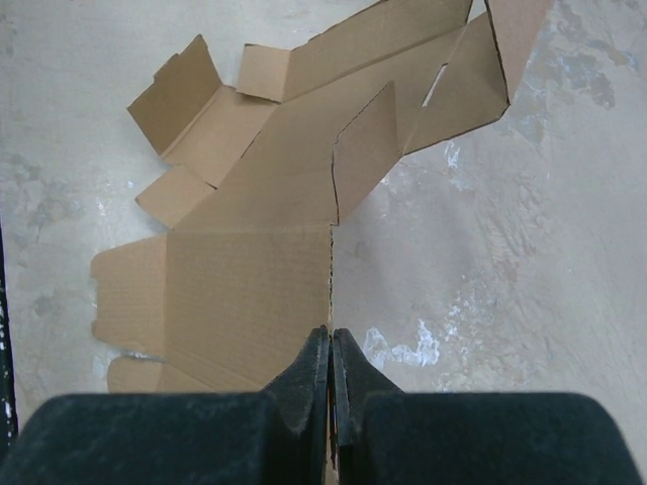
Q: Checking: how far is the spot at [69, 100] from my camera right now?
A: 0.37 metres
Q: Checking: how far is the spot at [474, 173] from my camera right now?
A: 0.36 metres
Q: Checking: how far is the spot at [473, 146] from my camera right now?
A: 0.37 metres
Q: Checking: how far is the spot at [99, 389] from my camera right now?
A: 0.30 metres
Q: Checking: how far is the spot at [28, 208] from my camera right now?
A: 0.34 metres
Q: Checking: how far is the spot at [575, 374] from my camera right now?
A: 0.32 metres
